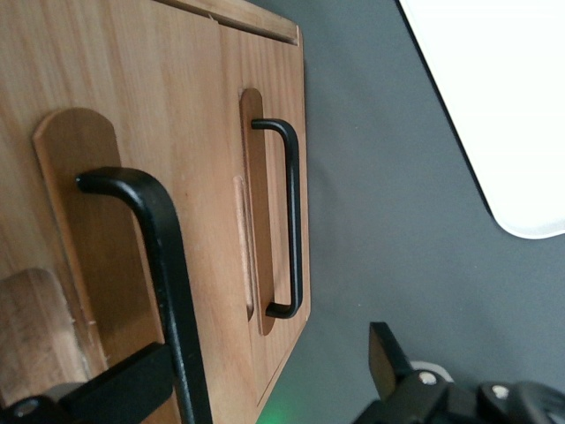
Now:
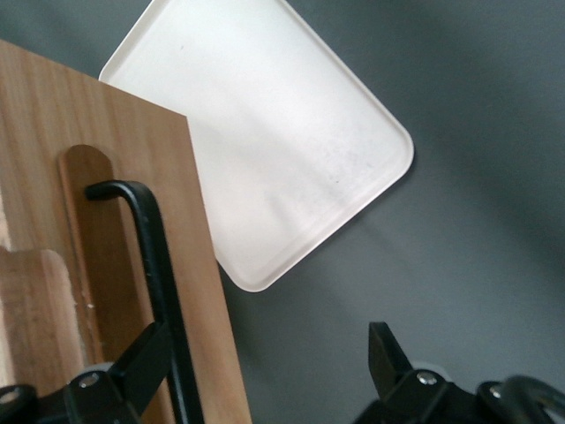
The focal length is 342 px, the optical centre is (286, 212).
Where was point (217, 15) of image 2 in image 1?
out of view
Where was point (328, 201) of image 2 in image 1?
out of view
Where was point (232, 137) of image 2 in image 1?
out of view
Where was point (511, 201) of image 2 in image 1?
out of view
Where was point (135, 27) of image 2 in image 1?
out of view
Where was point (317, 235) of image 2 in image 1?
out of view
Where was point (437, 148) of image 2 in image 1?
out of view
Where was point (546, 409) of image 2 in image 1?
on the gripper
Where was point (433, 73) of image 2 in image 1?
out of view
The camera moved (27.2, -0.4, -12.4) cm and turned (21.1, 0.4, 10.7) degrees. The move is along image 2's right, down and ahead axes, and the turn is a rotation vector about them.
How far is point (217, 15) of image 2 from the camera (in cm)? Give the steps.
Match in image 1: out of view, so can't triangulate
Estimated depth: about 42.0 cm
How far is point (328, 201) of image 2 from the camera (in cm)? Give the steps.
Match in image 1: out of view, so can't triangulate
Estimated depth: about 39.4 cm
